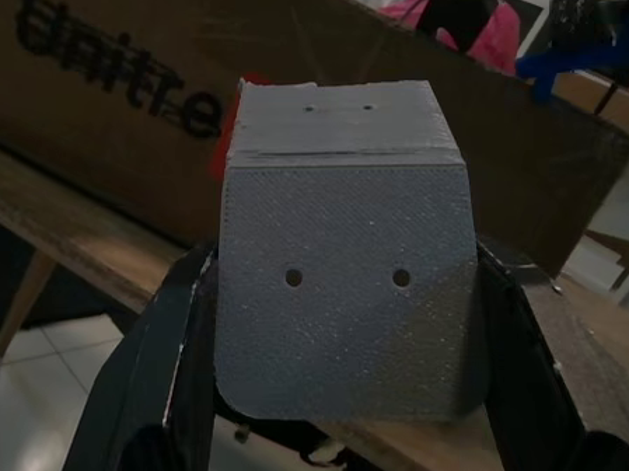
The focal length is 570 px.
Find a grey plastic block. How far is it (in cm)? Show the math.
Location: (350, 317)
Edges: (220, 250), (475, 250)
Size in the image = 475 − 220 = 255 px
True size ≈ 4.2 cm
Distance from the camera = focal length × true size / size in the image = 570 × 4.2 / 255 = 9.4 cm
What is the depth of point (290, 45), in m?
0.339
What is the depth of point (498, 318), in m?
0.086
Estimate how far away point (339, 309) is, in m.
0.093
